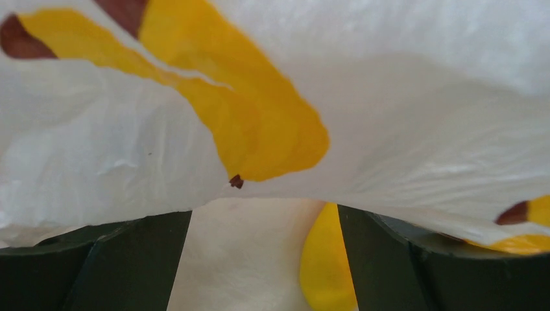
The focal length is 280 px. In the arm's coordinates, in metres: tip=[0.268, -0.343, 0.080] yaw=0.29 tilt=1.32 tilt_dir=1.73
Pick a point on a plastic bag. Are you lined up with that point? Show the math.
Plastic bag: pixel (363, 103)
Where the gripper would land if lowered vertically: (263, 190)
Offset right in the picture ≈ -0.016 m, ignoring height (the point only appears right of the landing spot because of the viewpoint)
Offset up in the picture ≈ -0.008 m, ignoring height (the point only appears above the landing spot because of the viewpoint)
Picture right, in the arm's axes = (cos(yaw), sin(yaw)) = (cos(0.29), sin(0.29)) = (0.958, 0.286)
Picture up, in the arm's axes = (-sin(yaw), cos(yaw)) = (-0.286, 0.958)
Move = offset right · picture right + offset up · picture up = -0.016 · (0.958, 0.286) + (-0.008) · (-0.286, 0.958) = (-0.013, -0.012) m
Target = tip + move = (0.268, -0.343) + (-0.013, -0.012) = (0.255, -0.355) m
Distance to move = √((-0.013)² + (-0.012)²) = 0.018 m
Lined up (within 0.02 m)? 0.018 < 0.02, so yes
